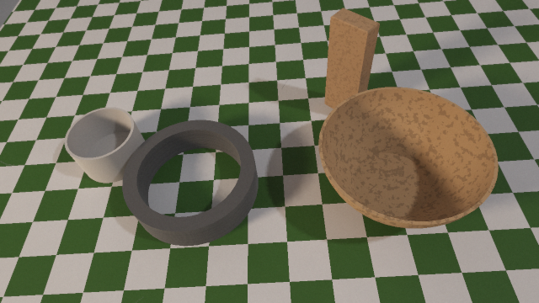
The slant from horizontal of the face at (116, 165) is 90°.
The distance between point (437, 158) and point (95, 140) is 277 mm.
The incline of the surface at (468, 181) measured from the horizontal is 60°.
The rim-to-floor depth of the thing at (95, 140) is 29 mm.
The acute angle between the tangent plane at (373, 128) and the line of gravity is 34°.
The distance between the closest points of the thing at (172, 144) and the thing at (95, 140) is 5 mm.
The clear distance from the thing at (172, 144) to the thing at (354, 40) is 86 mm.
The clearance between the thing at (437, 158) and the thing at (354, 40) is 12 mm.
